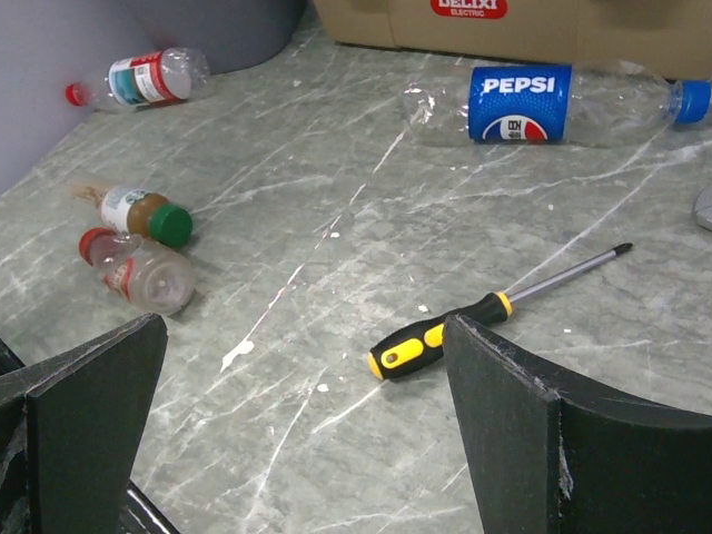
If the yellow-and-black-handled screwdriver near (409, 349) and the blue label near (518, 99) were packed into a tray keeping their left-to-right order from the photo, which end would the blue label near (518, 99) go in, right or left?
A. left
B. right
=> B. right
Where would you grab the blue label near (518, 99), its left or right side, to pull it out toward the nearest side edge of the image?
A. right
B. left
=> A. right
